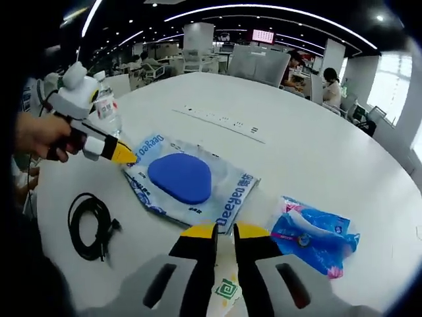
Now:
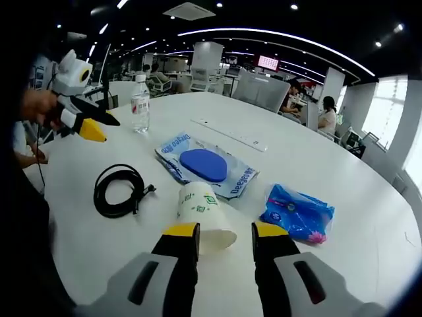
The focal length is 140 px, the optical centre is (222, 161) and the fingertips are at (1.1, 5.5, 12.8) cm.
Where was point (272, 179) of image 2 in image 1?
[278, 187]
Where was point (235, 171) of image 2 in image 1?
[224, 184]
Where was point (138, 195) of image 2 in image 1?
[103, 236]
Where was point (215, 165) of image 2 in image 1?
[194, 177]
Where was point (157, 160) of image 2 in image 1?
[123, 177]
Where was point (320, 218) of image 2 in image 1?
[341, 251]
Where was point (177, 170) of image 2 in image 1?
[143, 190]
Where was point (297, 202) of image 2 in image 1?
[312, 233]
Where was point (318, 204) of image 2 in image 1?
[338, 234]
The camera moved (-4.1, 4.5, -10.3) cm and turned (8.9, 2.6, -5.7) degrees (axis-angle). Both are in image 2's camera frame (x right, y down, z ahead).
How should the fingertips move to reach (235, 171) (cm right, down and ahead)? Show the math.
In image 1: (224, 184)
Lens distortion: small
With the camera's turn undone = (224, 184) rotated by (-8.9, -2.6, 5.7) degrees = (214, 207)
Parallax in y = 207 − 171 = 36 px
Pixels from centre = 207 − 161 = 46 px
Depth = (focal length × move down − pixels from centre × move ahead) / parallax = (140 × 4.5 − 46 × (-10.3)) / 36 = (630 − (-473.8)) / 36 = 1103.8 / 36 = 30.7 cm
Right of the camera ≈ 3.0 cm
Down from the camera ≈ 2.1 cm
From the fingertips = (right, down, depth) − fingertips = (3.0, 2.1, 30.7) − (1.1, 5.5, 12.8) = (1.9, -3.4, 17.9) cm
If I closed now, would that point be between the fingertips? no
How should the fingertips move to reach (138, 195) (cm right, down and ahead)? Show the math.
In image 1: (103, 236)
Lens distortion: too large to triangulate
Depth by eye ≈ 20.9 cm
Right of the camera ≈ -14.7 cm
Down from the camera ≈ 5.9 cm
From the fingertips = (right, down, depth) − fingertips = (-14.7, 5.9, 20.9) − (1.1, 5.5, 12.8) = (-15.8, 0.4, 8.1) cm
If I closed now, would that point be between the fingertips? no
